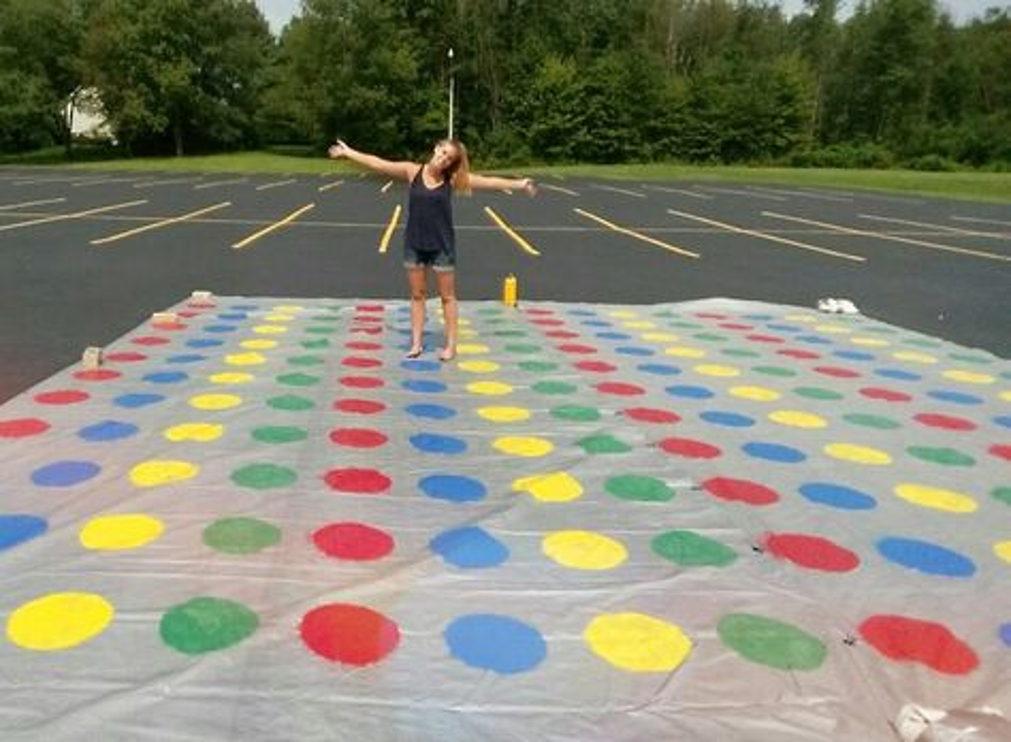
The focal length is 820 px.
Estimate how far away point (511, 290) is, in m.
8.000
